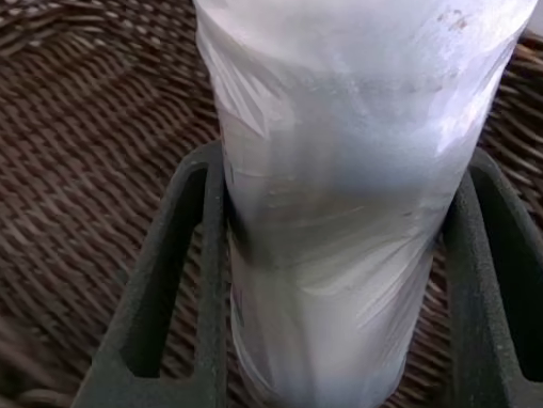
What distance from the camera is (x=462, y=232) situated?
0.13m

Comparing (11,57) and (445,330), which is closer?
(445,330)

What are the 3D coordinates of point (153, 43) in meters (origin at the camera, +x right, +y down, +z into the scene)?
(-0.054, -0.073, 0.312)

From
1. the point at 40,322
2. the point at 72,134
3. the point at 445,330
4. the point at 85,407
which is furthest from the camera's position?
the point at 72,134

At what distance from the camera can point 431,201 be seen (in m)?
0.13

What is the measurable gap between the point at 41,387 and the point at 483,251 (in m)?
0.08

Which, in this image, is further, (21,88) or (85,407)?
(21,88)

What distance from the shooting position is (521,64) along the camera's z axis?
220mm

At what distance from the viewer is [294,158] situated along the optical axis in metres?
0.12

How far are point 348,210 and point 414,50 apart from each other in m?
0.04

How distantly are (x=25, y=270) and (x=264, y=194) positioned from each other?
0.14 metres

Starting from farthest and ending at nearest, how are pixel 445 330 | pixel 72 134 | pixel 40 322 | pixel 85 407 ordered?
1. pixel 72 134
2. pixel 445 330
3. pixel 40 322
4. pixel 85 407

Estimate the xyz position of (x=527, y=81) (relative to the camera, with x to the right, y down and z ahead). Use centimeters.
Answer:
(8.3, -3.9, 22.2)

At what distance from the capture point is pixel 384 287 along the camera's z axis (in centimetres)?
14.5

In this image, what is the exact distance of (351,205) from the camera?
0.12m

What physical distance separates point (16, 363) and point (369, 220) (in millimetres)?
67

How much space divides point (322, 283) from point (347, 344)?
0.02 metres

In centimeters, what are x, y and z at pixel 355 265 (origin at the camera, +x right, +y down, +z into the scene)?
(1.7, 1.2, 13.7)

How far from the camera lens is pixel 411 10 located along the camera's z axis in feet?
0.29

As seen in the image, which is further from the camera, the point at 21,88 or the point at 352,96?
the point at 21,88

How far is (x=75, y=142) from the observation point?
10.90 inches

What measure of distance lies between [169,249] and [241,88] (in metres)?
0.04

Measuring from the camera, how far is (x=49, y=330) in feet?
0.73
